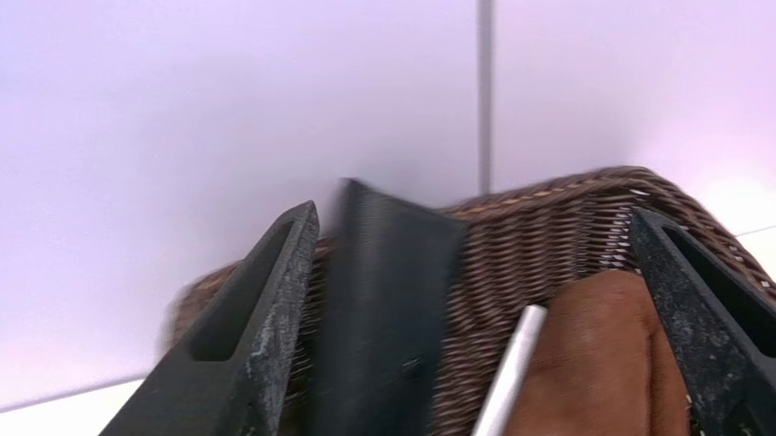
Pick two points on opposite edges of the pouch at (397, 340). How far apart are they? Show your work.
Real size ≈ 6.4 cm
Edge pixels: (317, 327), (443, 349)
Apparent size = √((443 − 317)² + (349 − 327)²) = 128 px
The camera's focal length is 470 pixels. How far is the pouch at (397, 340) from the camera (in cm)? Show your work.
Depth = focal length × real size / apparent size = 470 × 6.4 / 128 = 23.5 cm
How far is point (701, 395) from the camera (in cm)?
9.1
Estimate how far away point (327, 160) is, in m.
0.238
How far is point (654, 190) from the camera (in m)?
0.278
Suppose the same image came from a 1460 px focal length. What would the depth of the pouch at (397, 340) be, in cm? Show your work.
Depth = focal length × real size / apparent size = 1460 × 6.4 / 128 = 73.0 cm
